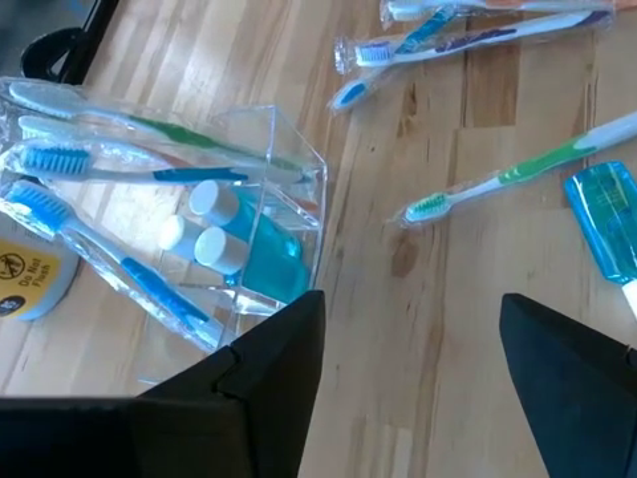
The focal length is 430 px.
Compared with the jaws, the yellow cylindrical canister at (4, 271) is off to the left.
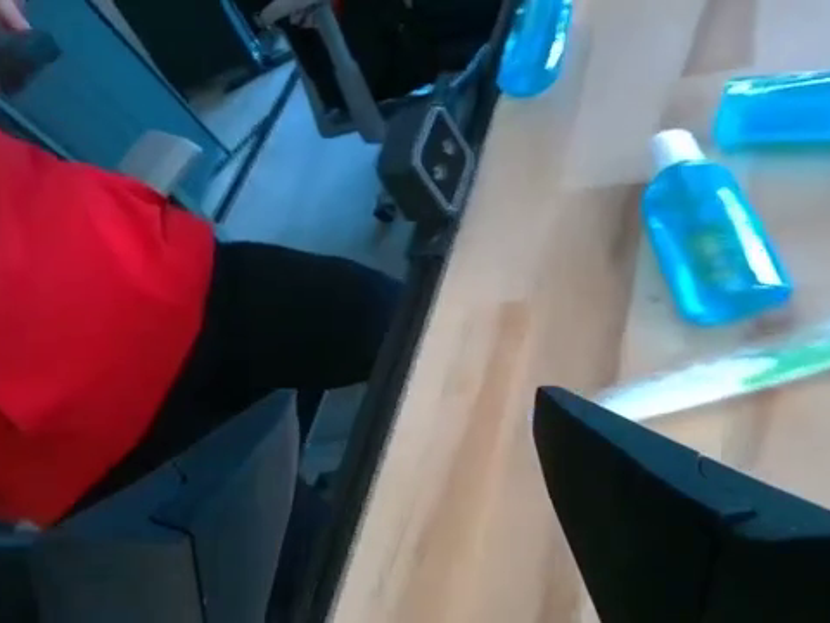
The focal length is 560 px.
Compared with the jaws, the red shirt at (0, 295) is off to the left.
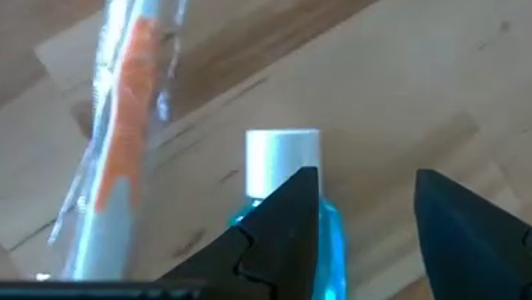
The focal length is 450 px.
Compared with the jaws, the white cap at (282, 159) is off to the left.
